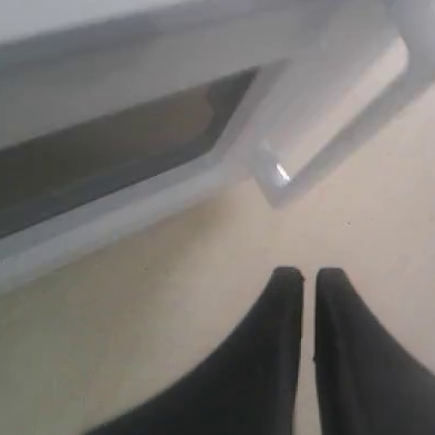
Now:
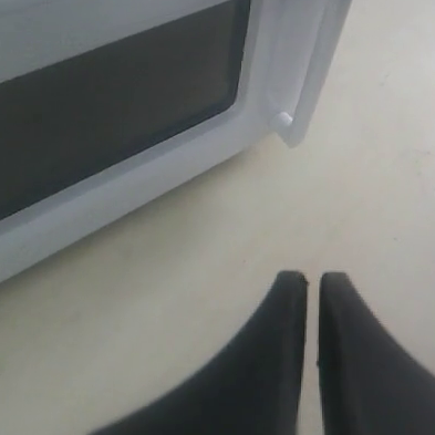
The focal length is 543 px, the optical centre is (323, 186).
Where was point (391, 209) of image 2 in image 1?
[342, 186]
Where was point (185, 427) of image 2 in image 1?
on the gripper
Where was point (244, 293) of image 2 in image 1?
[166, 317]
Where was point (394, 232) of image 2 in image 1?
[346, 216]
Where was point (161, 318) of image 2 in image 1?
[53, 365]
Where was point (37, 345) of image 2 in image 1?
out of view
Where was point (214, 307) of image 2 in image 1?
[127, 340]
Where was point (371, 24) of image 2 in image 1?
out of view
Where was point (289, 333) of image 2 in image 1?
on the gripper
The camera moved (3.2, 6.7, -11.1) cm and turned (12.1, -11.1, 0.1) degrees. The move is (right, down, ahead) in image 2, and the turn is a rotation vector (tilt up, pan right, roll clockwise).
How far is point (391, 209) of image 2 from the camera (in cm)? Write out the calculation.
In image 1: (342, 186)
Lens distortion: small
Without the rotation = (342, 186) rotated by (-12.1, 11.1, -0.1) degrees = (452, 304)
Parallax in y = 304 - 209 = 95 px
Pixels from centre = 304 - 186 = 118 px
Depth = (focal length × move down - pixels from centre × move ahead) / parallax = (543 × 6.7 - 118 × (-11.1)) / 95 = (3638.1 - (-1309.8)) / 95 = 4947.9 / 95 = 52.1 cm
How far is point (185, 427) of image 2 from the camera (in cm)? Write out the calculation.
In image 1: it moves with the camera, so can't triangulate
Depth by eye ≈ 6.0 cm
